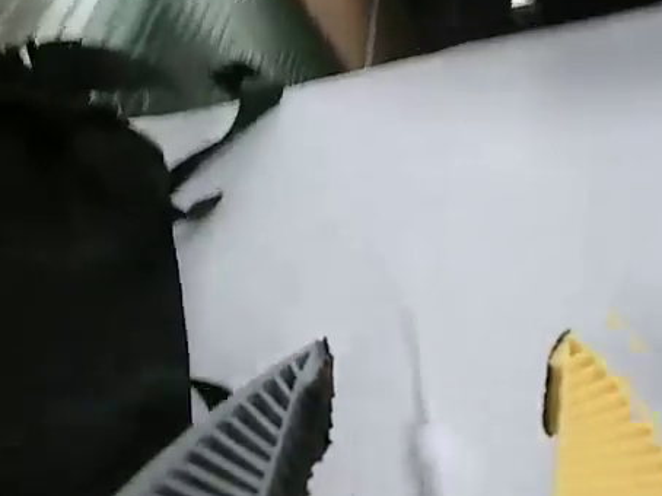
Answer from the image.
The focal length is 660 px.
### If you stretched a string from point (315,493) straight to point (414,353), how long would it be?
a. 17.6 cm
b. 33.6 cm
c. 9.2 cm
c

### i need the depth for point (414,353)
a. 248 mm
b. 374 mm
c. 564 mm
b

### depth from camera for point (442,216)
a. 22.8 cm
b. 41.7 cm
b

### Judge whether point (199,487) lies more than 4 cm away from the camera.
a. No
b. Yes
b

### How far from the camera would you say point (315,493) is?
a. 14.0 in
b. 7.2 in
a

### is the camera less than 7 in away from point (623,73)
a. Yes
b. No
b

